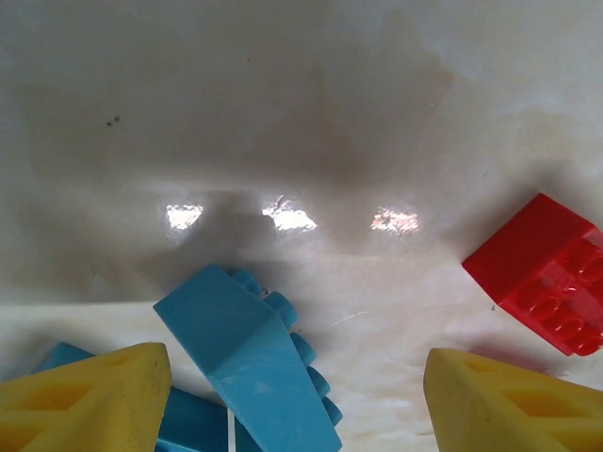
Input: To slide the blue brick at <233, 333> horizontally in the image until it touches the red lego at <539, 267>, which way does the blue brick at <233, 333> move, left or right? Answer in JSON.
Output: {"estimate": "right"}
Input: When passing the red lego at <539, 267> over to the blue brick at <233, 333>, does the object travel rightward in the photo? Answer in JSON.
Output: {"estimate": "no"}
